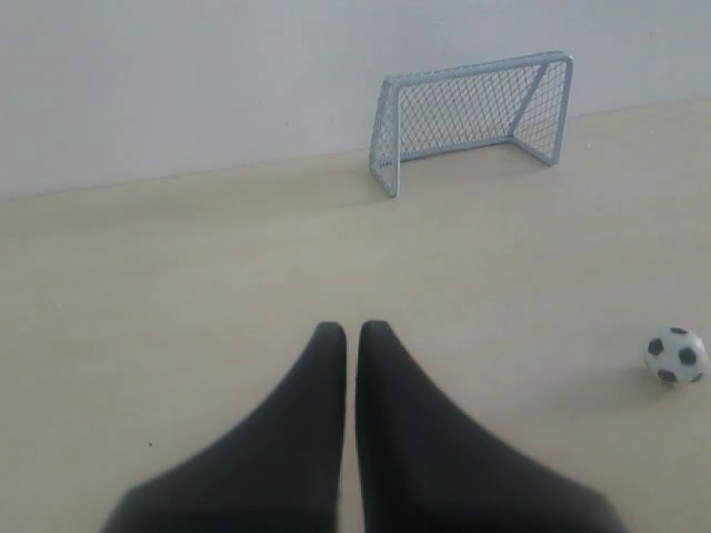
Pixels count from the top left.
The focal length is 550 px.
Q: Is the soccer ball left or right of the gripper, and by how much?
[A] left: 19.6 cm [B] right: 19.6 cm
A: [B] right: 19.6 cm
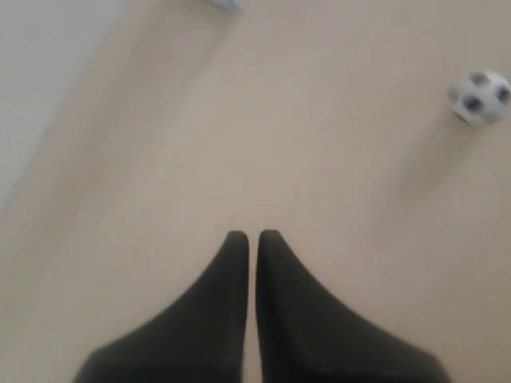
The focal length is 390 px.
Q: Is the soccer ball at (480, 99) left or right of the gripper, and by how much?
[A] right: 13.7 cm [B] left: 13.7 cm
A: [A] right: 13.7 cm
